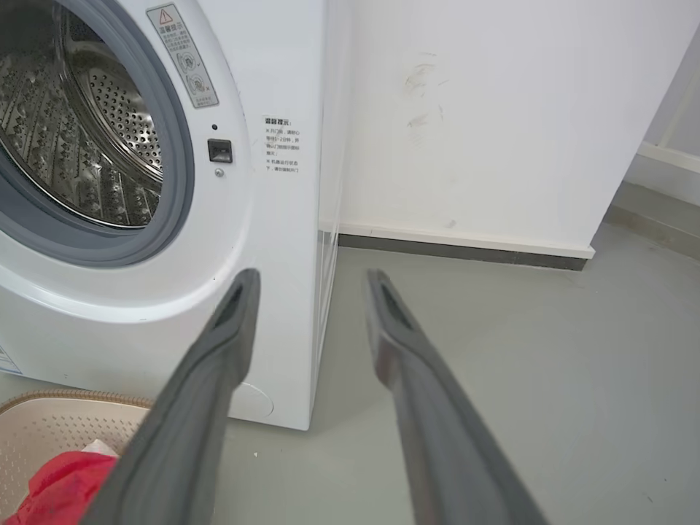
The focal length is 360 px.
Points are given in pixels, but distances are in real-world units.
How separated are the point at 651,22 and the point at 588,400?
747 mm

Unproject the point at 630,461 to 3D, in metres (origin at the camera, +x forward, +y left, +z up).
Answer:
(0.632, -0.464, -0.331)

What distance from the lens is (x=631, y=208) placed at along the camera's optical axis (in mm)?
1314

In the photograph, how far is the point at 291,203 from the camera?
0.339 metres

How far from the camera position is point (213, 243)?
399 mm

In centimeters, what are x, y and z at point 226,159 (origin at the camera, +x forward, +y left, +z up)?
(33.6, 12.0, 10.1)

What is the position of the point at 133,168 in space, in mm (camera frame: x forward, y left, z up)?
(753, 486, 212)

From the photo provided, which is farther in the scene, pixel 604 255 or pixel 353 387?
pixel 604 255

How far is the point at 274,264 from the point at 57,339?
16.06 inches

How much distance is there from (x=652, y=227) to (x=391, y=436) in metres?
1.190

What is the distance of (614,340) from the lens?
0.863m

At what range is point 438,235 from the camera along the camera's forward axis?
1021 mm

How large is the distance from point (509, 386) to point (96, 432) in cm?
72.9

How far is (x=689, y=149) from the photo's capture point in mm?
1248

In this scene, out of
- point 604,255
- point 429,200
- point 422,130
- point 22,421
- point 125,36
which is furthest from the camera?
point 604,255

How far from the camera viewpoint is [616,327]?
899mm

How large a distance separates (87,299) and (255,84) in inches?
15.93

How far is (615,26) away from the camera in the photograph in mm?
741

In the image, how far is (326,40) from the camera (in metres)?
0.266

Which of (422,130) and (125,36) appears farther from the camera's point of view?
(422,130)

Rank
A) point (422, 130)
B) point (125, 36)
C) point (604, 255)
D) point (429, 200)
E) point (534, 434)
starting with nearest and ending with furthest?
point (125, 36) < point (534, 434) < point (422, 130) < point (429, 200) < point (604, 255)

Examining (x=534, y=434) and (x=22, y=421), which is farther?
(x=534, y=434)

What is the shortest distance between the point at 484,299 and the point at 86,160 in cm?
95.5
